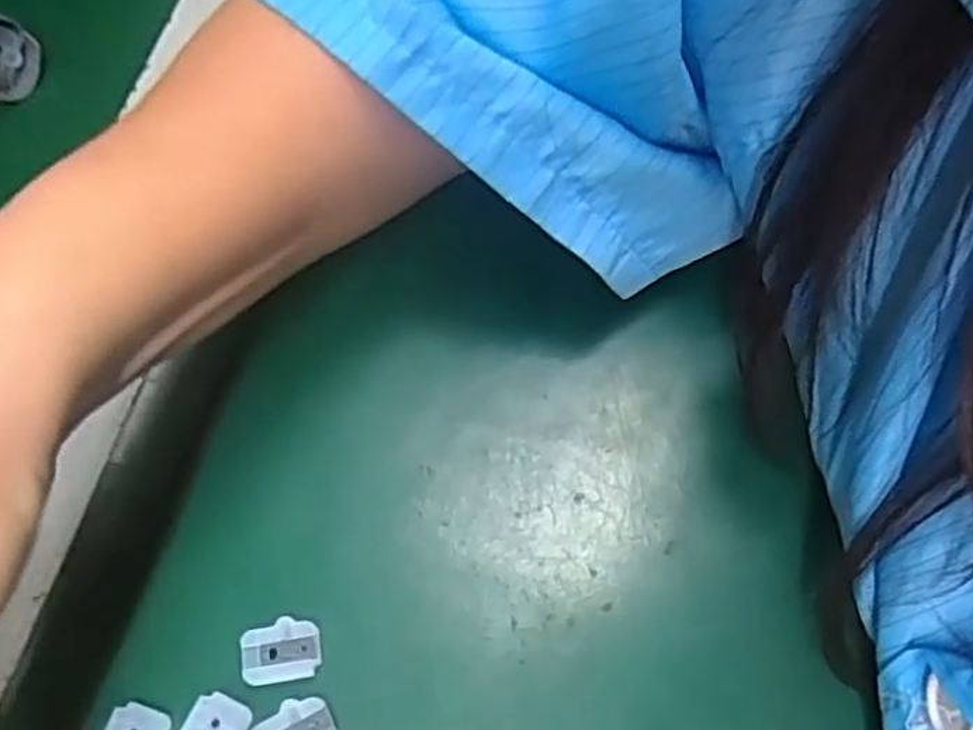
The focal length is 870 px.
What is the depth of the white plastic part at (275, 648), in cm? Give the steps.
Opposite edges: (240, 652), (322, 652)
Real size ≈ 2.3 cm
Apparent size = 322 − 240 = 82 px
Distance = focal length × real size ÷ apparent size = 870 × 2.3 ÷ 82 = 24.4 cm
